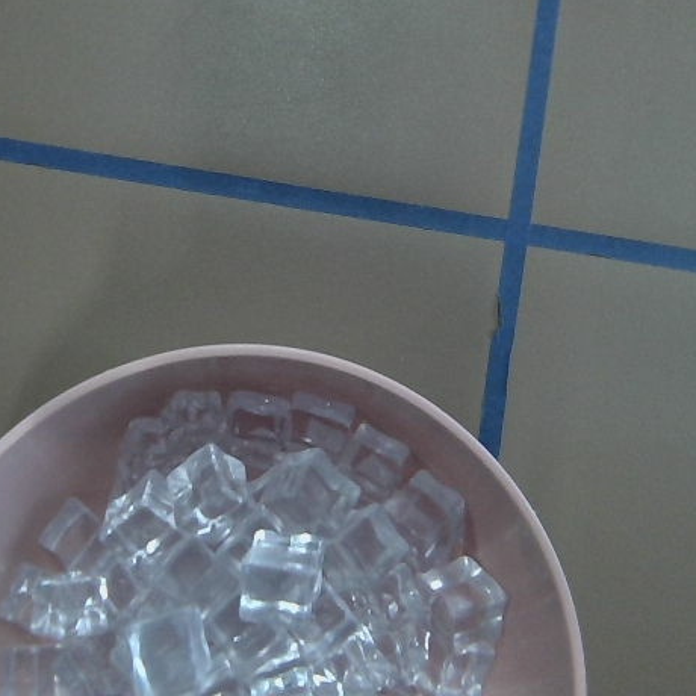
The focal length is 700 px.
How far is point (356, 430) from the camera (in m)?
0.252
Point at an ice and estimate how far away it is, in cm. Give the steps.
Position in the image: (280, 566)
Opposite edges: (278, 619), (284, 536)
Size in pixels = √((284 - 278)² + (619 - 536)²) = 83 px
Actual size ≈ 2.8 cm
Depth = focal length · actual size / size in pixels = 700 · 2.8 / 83 = 23.6 cm
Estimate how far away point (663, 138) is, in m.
0.316
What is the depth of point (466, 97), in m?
0.314
